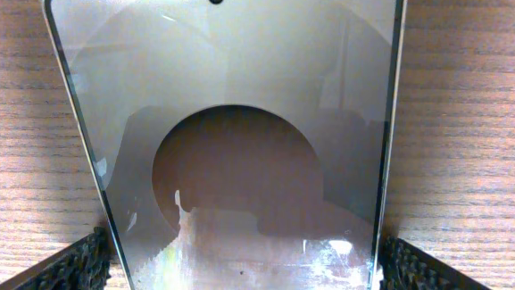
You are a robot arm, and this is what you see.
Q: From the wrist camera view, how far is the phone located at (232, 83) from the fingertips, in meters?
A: 0.057 meters.
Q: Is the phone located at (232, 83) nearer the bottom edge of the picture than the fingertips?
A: No.
